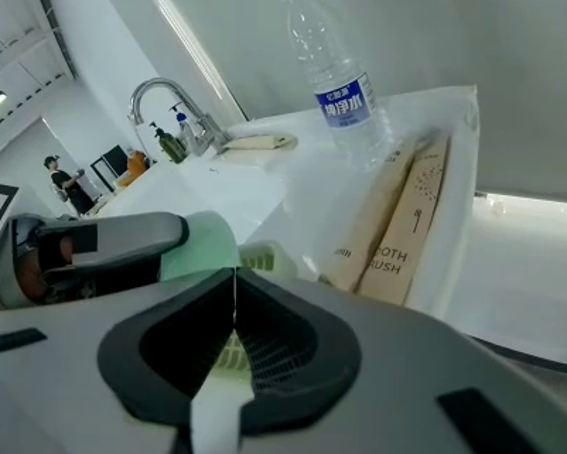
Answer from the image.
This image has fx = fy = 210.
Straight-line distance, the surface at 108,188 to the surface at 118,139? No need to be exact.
98 cm

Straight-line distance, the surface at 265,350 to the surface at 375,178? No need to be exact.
19 cm

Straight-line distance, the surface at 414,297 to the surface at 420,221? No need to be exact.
6 cm

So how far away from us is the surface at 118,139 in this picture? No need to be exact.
291 cm

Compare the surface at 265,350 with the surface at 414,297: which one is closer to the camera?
The surface at 265,350

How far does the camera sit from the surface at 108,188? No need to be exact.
285 cm

